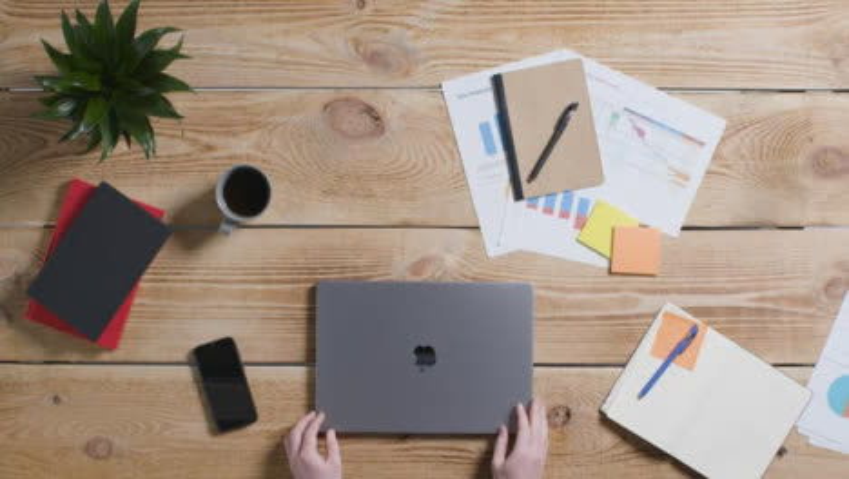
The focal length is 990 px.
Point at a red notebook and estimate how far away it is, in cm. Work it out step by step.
Pixel: (62, 225)
Opposite edges: (78, 180), (86, 338)
Apparent size = sqrt((86 - 78)^2 + (338 - 180)^2) = 158 px
True size ≈ 25.8 cm
Distance from the camera = focal length * true size / apparent size = 990 * 25.8 / 158 = 161.7 cm
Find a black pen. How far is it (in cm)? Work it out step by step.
Pixel: (554, 140)
Opposite edges: (528, 182), (575, 102)
Apparent size = sqrt((575 - 528)^2 + (182 - 102)^2) = 93 px
True size ≈ 15.2 cm
Distance from the camera = focal length * true size / apparent size = 990 * 15.2 / 93 = 161.8 cm
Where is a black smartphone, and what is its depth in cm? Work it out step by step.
Pixel: (225, 385)
Opposite edges: (213, 342), (238, 427)
Apparent size = sqrt((238 - 213)^2 + (427 - 342)^2) = 89 px
True size ≈ 14.6 cm
Distance from the camera = focal length * true size / apparent size = 990 * 14.6 / 89 = 162.4 cm
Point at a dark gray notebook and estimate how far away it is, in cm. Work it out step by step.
Pixel: (98, 262)
Opposite edges: (62, 318), (136, 205)
Apparent size = sqrt((136 - 62)^2 + (318 - 205)^2) = 135 px
True size ≈ 21.7 cm
Distance from the camera = focal length * true size / apparent size = 990 * 21.7 / 135 = 159.1 cm
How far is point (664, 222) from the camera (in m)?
1.634
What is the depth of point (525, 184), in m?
1.622
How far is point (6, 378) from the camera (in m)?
1.632
